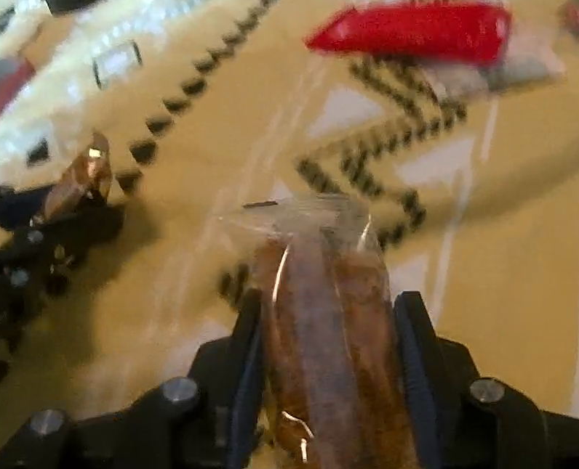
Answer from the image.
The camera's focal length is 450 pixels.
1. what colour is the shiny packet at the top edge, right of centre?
It's red.
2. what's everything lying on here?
a patterned cloth
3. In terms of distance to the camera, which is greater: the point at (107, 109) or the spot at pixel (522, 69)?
point at (107, 109)
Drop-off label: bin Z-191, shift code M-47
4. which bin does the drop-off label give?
The label gives bin Z-191.
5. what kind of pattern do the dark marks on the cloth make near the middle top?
zigzag lines
